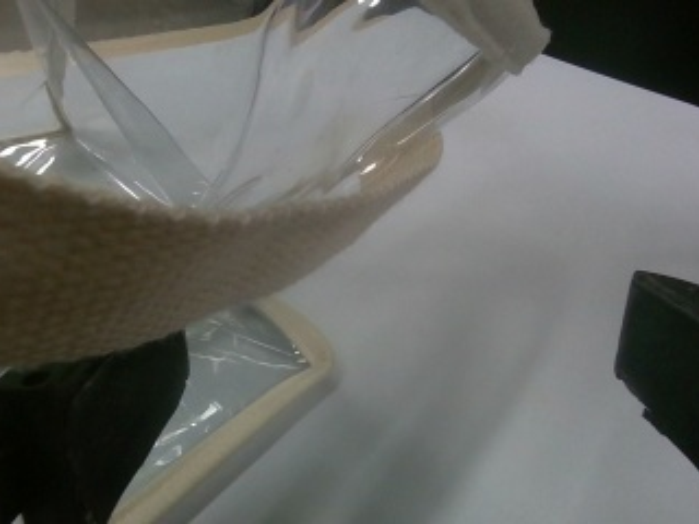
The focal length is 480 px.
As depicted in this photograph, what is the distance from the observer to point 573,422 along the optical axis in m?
0.18

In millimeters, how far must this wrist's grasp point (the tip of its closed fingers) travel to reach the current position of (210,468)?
82

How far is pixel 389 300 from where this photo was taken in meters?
0.22

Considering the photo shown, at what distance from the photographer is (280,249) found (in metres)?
0.07

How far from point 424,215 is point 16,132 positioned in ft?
0.82

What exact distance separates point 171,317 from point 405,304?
164mm

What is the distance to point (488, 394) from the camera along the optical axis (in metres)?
0.19

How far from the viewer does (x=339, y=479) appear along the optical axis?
157 mm

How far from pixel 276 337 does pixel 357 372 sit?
3.5 centimetres

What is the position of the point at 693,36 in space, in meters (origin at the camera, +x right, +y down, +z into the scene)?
(0.395, -0.260, 0.538)

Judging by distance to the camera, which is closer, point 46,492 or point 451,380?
point 46,492

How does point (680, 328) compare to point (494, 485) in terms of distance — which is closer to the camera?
point (680, 328)

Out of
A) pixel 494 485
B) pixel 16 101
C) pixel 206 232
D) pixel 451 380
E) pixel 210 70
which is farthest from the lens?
pixel 210 70

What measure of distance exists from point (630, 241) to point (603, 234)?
1.6cm

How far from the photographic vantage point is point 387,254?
246mm

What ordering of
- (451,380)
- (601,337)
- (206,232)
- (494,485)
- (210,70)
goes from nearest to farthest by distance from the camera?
(206,232) → (494,485) → (451,380) → (601,337) → (210,70)

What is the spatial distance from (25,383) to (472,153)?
0.32 metres

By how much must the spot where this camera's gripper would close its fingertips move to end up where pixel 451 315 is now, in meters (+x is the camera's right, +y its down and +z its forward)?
(0.037, 0.017, 0.106)

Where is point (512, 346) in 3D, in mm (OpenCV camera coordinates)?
(72, 37, 211)

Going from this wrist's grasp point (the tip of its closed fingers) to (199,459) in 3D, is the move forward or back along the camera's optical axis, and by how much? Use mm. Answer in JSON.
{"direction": "forward", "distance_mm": 30}

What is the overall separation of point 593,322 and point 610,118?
0.887 ft

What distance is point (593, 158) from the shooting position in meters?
0.36

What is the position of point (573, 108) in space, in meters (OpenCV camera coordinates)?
(0.202, -0.139, 0.425)

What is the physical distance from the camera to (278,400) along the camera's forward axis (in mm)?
164

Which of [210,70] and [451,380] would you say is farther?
[210,70]

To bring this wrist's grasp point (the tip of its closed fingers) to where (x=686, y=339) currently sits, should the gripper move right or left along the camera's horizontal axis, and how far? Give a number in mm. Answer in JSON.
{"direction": "right", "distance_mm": 41}

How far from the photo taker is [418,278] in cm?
23.6
